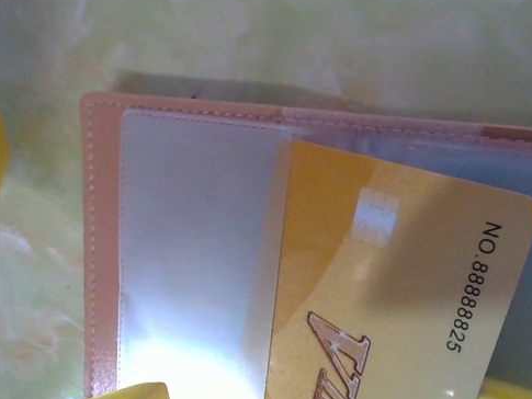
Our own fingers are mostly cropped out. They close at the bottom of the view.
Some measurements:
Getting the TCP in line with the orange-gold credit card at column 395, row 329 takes 17 mm to the right and 20 mm up.
